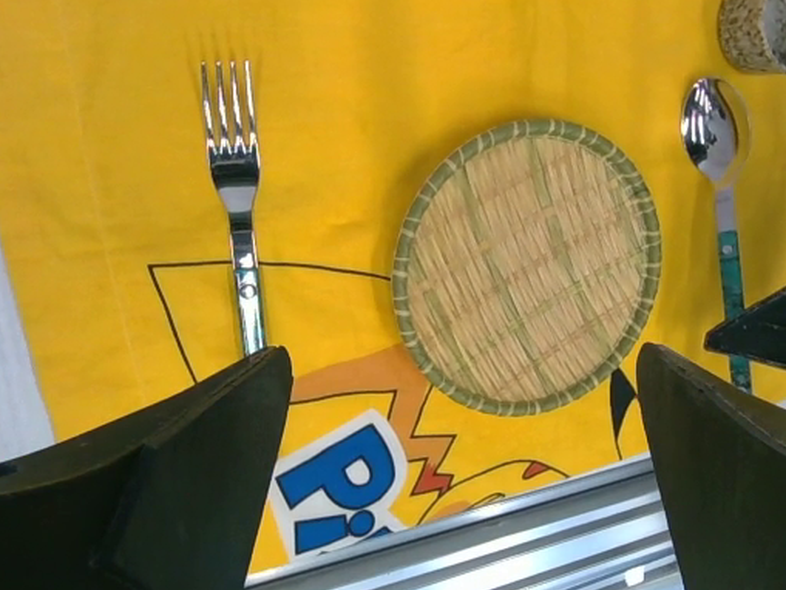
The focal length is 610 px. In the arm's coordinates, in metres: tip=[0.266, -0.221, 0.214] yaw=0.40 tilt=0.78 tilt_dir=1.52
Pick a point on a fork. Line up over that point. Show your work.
Fork: at (235, 158)
Where the gripper would land: (322, 256)
Gap right in the picture ~ -0.041 m
Gap up in the picture ~ 0.053 m
Picture right, in the arm's axes = (cos(yaw), sin(yaw)) = (cos(0.40), sin(0.40)) = (0.921, 0.389)
Picture up, in the arm's axes = (-sin(yaw), cos(yaw)) = (-0.389, 0.921)
Move = gap right * picture right + gap up * picture up = -0.041 * (0.921, 0.389) + 0.053 * (-0.389, 0.921) = (-0.058, 0.033) m
New position = tip + move = (0.266, -0.221) + (-0.058, 0.033) = (0.208, -0.188) m
Length of the move = sqrt((-0.058)**2 + 0.033**2) = 0.067 m
Lined up already (within 0.02 m)? 0.067 >= 0.02, so no
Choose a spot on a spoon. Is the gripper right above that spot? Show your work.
Spoon: at (708, 127)
Where the gripper would land: (322, 256)
Gap right in the picture ~ 0.257 m
Gap up in the picture ~ 0.074 m
Picture right, in the arm's axes = (cos(yaw), sin(yaw)) = (cos(0.40), sin(0.40)) = (0.921, 0.389)
Picture up, in the arm's axes = (-sin(yaw), cos(yaw)) = (-0.389, 0.921)
Move = gap right * picture right + gap up * picture up = 0.257 * (0.921, 0.389) + 0.074 * (-0.389, 0.921) = (0.208, 0.168) m
New position = tip + move = (0.266, -0.221) + (0.208, 0.168) = (0.474, -0.053) m
Length of the move = sqrt(0.208**2 + 0.168**2) = 0.267 m
Lined up (within 0.02 m)? 0.267 >= 0.02, so no
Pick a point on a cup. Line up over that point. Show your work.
Cup: at (783, 13)
Where the gripper would land: (322, 256)
Gap right in the picture ~ 0.313 m
Gap up in the picture ~ 0.150 m
Picture right, in the arm's axes = (cos(yaw), sin(yaw)) = (cos(0.40), sin(0.40)) = (0.921, 0.389)
Picture up, in the arm's axes = (-sin(yaw), cos(yaw)) = (-0.389, 0.921)
Move = gap right * picture right + gap up * picture up = 0.313 * (0.921, 0.389) + 0.150 * (-0.389, 0.921) = (0.230, 0.260) m
New position = tip + move = (0.266, -0.221) + (0.230, 0.260) = (0.496, 0.039) m
Length of the move = sqrt(0.230**2 + 0.260**2) = 0.347 m
Lined up already (within 0.02 m)? 0.347 >= 0.02, so no
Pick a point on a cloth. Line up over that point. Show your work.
Cloth: at (399, 34)
Where the gripper would land: (322, 256)
Gap right in the picture ~ 0.044 m
Gap up in the picture ~ 0.117 m
Picture right, in the arm's axes = (cos(yaw), sin(yaw)) = (cos(0.40), sin(0.40)) = (0.921, 0.389)
Picture up, in the arm's axes = (-sin(yaw), cos(yaw)) = (-0.389, 0.921)
Move = gap right * picture right + gap up * picture up = 0.044 * (0.921, 0.389) + 0.117 * (-0.389, 0.921) = (-0.005, 0.125) m
New position = tip + move = (0.266, -0.221) + (-0.005, 0.125) = (0.261, -0.096) m
Length of the move = sqrt((-0.005)**2 + 0.125**2) = 0.125 m
Lined up already (within 0.02 m)? 0.125 >= 0.02, so no
